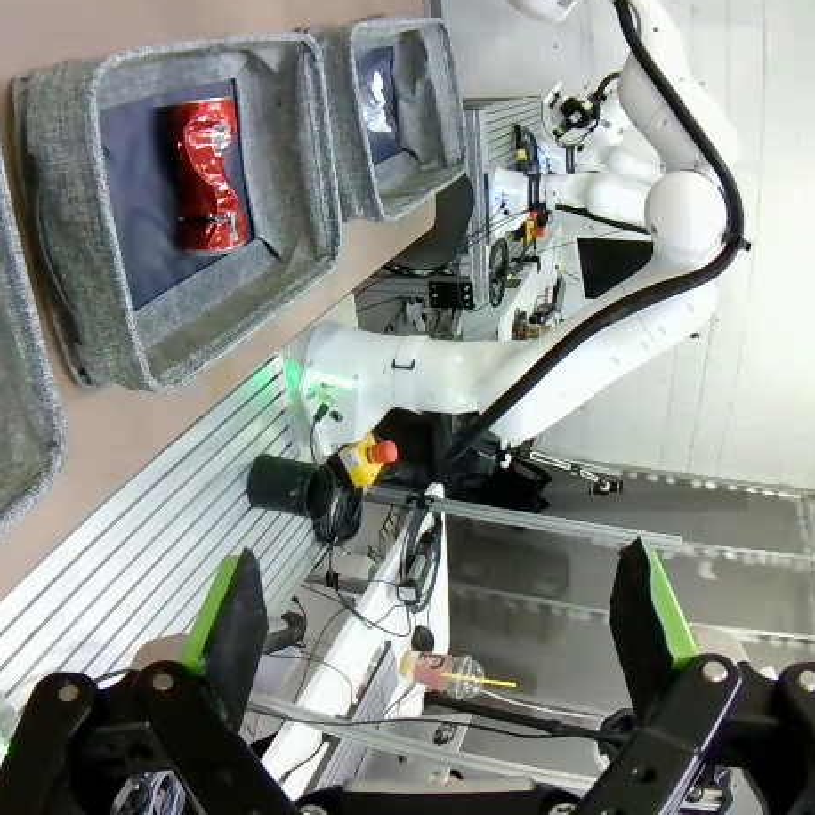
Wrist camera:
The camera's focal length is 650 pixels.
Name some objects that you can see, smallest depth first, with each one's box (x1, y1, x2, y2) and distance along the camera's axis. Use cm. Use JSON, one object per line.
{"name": "crushed red can", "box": [169, 98, 249, 254], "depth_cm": 47.5}
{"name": "gray fabric basket", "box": [14, 34, 342, 391], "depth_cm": 55.7}
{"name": "gray fabric basket", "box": [311, 18, 466, 221], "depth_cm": 82.6}
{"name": "black cylindrical cup", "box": [247, 454, 335, 520], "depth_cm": 89.5}
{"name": "clear plastic bottle", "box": [400, 651, 484, 699], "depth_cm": 126.5}

